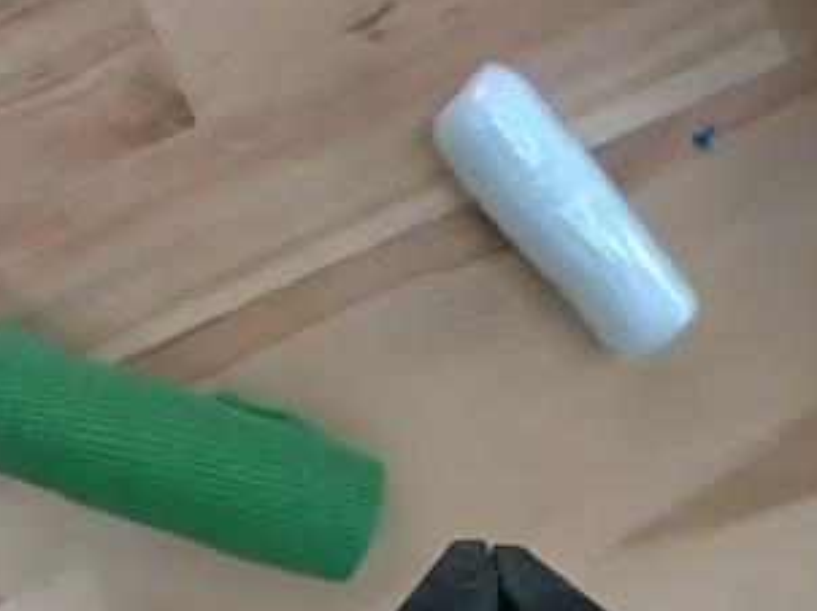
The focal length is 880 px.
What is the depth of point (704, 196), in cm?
23.8
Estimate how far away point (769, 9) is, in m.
0.23
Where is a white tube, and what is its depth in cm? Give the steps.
Pixel: (566, 209)
Edges: (459, 93), (673, 341)
Apparent size = sqrt((673 - 459)**2 + (341 - 93)**2) = 328 px
Real size ~ 7.9 cm
Distance = focal length * real size / apparent size = 880 * 7.9 / 328 = 21.2 cm
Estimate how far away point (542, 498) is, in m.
0.24
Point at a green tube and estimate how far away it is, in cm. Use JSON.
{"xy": [155, 452], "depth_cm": 20.0}
